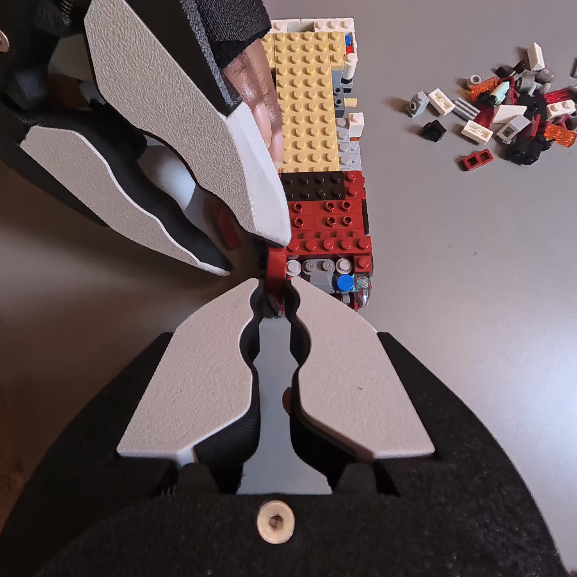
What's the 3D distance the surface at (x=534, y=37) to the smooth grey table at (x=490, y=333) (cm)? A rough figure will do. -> 20 centimetres
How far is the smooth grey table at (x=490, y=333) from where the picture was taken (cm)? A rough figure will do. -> 17 centimetres
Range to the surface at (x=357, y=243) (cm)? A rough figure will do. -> 15 centimetres
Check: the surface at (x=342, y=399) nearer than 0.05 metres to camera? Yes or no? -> No
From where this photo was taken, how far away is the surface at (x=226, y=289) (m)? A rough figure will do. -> 0.18 metres
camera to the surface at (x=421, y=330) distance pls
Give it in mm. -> 174 millimetres
